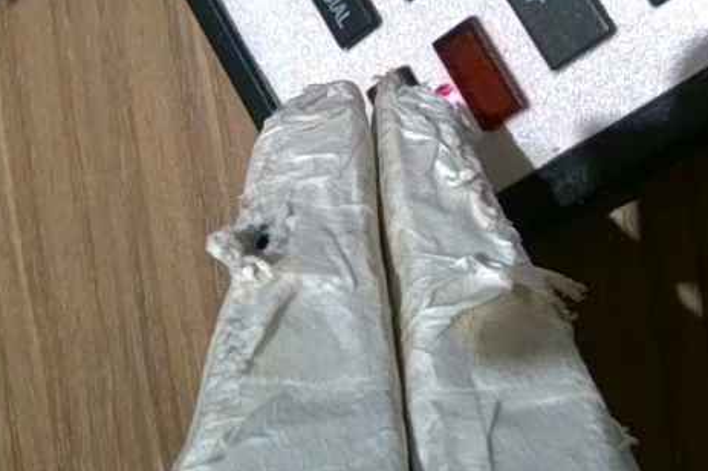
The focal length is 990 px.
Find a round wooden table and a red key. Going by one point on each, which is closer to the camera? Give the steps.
Round wooden table: at (34, 262), depth: about 21.9 cm
Red key: at (477, 72), depth: about 13.6 cm
Compare the depths: 13.6 < 21.9
Closer: red key
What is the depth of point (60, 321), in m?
0.217
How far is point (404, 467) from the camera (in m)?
0.082
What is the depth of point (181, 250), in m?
0.202
